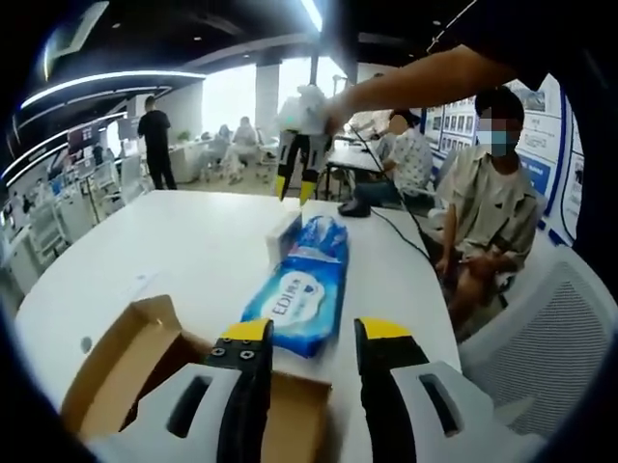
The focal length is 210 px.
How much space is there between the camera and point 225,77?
353.6 cm

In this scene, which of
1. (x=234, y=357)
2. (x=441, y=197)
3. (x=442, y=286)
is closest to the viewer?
(x=234, y=357)

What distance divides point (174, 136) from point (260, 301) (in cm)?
568.7

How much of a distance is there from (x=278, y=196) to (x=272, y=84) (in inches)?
184.81

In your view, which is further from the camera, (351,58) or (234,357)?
(351,58)

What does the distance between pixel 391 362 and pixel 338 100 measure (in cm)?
35.6

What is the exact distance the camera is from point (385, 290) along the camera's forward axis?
33.5cm

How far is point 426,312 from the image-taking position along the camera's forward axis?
28.7cm

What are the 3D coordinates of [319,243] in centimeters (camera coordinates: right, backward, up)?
(0.4, -36.8, -2.6)

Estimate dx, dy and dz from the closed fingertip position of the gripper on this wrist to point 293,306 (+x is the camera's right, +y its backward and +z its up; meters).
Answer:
(-0.030, -0.137, -0.054)

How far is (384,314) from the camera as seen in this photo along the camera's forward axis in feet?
0.949

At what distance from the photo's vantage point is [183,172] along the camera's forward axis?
3.127m

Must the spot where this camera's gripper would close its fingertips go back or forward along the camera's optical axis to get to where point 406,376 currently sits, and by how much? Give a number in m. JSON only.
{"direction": "back", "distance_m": 0.073}

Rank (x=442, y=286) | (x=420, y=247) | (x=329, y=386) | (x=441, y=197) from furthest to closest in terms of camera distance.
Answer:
(x=441, y=197) → (x=442, y=286) → (x=420, y=247) → (x=329, y=386)

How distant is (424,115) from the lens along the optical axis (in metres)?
3.218

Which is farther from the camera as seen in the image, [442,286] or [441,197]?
[441,197]

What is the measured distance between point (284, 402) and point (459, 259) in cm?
92.4

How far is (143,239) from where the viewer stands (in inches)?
16.74

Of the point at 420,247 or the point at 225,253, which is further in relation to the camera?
the point at 420,247

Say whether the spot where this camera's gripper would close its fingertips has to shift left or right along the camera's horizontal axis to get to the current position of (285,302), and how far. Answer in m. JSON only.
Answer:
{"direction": "left", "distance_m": 0.041}

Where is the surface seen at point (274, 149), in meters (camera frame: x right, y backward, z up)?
(-0.462, -2.094, 0.873)

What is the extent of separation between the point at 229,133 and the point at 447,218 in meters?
4.013

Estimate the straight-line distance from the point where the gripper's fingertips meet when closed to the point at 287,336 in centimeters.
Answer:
12.0

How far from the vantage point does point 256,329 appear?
0.302ft

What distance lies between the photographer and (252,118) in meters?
4.025

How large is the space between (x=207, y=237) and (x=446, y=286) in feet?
2.899

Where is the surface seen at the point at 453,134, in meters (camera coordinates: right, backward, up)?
(1.939, -2.180, 1.344)
